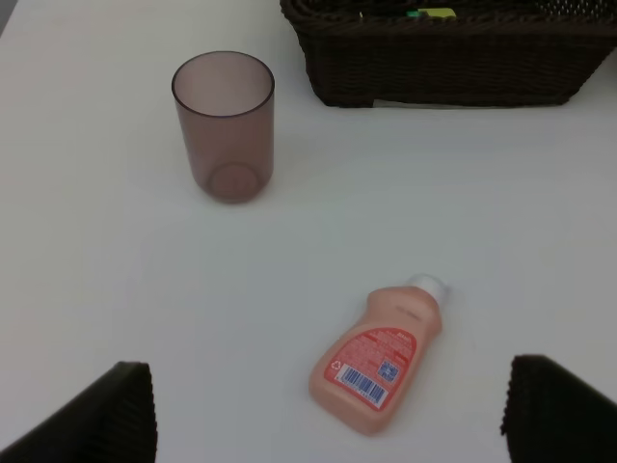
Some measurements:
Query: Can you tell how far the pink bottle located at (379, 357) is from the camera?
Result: It's about 14.3 in away.
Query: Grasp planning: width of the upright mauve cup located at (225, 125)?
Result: Roughly 2.5 in.
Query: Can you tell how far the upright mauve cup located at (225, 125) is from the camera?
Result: Around 15.1 in.
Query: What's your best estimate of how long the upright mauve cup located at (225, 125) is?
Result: Probably 4.4 in.
